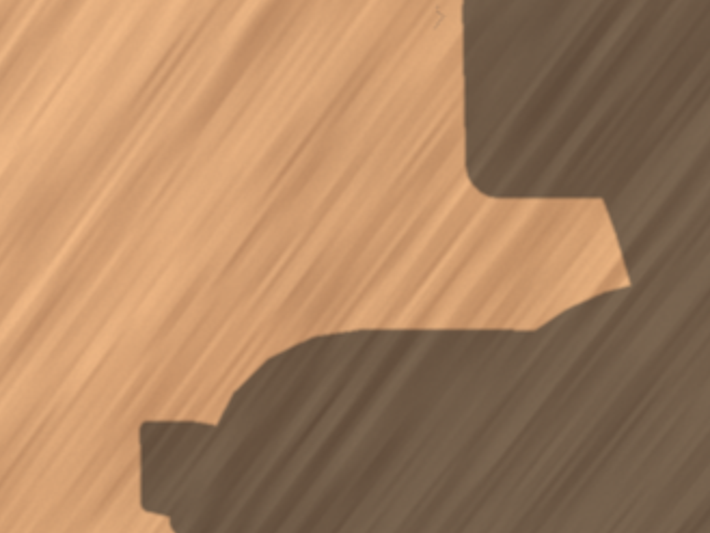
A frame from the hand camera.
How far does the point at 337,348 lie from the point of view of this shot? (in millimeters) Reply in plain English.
Looks like 202 mm.
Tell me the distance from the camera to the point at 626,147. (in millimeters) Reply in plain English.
Roughly 198 mm.
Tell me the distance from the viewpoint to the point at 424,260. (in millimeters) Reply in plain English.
Approximately 200 mm.
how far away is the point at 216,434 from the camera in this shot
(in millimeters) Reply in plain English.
Roughly 204 mm from the viewpoint.
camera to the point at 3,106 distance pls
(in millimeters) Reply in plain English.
196 mm.
